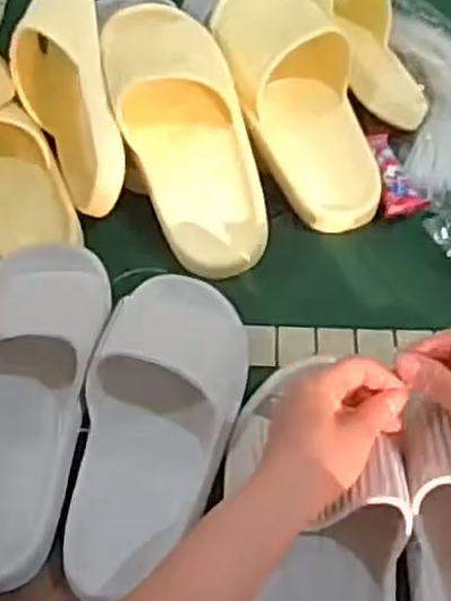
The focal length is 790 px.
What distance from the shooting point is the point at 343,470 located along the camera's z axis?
18.33 inches

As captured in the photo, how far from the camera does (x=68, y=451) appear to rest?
53.9 cm

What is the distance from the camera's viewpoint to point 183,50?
728 mm

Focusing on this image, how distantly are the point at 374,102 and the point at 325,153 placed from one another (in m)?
0.08

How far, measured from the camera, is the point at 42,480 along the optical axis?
1.724ft

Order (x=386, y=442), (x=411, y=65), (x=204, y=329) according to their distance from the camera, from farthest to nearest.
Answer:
(x=411, y=65)
(x=204, y=329)
(x=386, y=442)

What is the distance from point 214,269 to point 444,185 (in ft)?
0.75

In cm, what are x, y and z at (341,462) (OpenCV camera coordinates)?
(6.9, 9.7, 46.6)

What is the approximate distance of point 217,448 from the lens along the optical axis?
21.36 inches

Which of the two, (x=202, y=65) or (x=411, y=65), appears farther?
(x=411, y=65)

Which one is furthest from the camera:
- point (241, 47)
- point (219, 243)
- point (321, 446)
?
point (241, 47)

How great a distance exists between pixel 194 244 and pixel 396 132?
24.0cm

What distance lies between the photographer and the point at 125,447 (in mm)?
542

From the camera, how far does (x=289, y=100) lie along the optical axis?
2.343 ft

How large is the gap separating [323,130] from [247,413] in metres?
0.28

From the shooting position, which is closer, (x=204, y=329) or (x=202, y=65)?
(x=204, y=329)

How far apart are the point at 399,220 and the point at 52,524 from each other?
0.39m

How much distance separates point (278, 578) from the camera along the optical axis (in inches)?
19.01

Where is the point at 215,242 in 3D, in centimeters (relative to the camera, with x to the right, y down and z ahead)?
(-0.9, -4.6, 65.8)

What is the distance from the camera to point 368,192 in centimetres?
70.3

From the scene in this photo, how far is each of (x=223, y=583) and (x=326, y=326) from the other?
0.27 m

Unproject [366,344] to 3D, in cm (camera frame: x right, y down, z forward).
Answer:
(11.1, 3.6, 63.1)

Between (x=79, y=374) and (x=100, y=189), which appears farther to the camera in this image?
(x=100, y=189)
